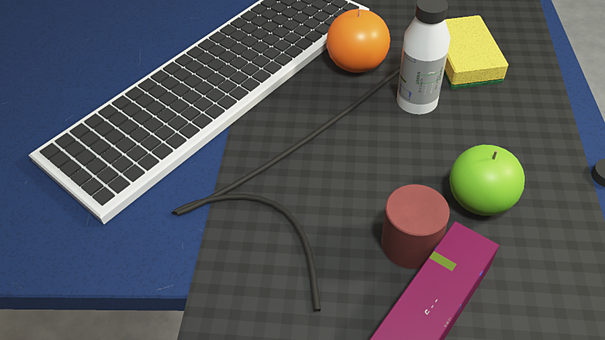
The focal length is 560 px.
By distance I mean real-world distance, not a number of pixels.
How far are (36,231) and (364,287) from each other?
325mm

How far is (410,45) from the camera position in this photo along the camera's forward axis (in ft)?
1.867

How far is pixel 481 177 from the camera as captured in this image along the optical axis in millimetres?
500

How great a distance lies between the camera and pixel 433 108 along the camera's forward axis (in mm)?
635

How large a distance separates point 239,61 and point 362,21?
0.156 m

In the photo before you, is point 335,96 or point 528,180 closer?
point 528,180

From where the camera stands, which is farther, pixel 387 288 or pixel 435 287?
pixel 387 288

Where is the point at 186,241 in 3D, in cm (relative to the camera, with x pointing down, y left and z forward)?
(6.9, 11.2, 53.7)

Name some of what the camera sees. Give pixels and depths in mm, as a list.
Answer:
- sponge (472, 54): 649 mm
- bottle (424, 58): 571 mm
- cylinder (413, 224): 470 mm

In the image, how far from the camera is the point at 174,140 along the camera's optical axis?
23.55 inches

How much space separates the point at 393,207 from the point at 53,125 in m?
0.409

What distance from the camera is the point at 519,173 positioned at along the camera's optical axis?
50.6 centimetres

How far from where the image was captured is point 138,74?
0.697 m

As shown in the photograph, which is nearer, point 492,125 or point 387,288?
point 387,288

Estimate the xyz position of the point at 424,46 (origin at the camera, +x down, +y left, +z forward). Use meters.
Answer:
(-0.123, -0.122, 0.562)

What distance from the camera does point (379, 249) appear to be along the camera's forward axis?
0.522 metres

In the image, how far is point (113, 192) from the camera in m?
0.561

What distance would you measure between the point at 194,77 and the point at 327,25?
18.6cm
